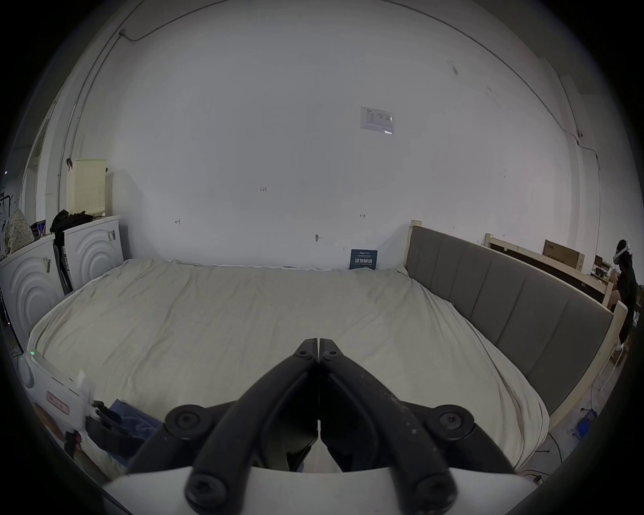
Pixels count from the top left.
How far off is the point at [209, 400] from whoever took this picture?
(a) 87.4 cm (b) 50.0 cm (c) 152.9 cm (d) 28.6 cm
d

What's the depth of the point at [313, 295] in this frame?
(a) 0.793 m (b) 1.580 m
a

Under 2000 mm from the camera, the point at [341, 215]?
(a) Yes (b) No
a

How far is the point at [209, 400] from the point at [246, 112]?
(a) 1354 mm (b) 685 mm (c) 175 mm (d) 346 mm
a

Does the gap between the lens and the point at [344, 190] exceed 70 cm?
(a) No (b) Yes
b

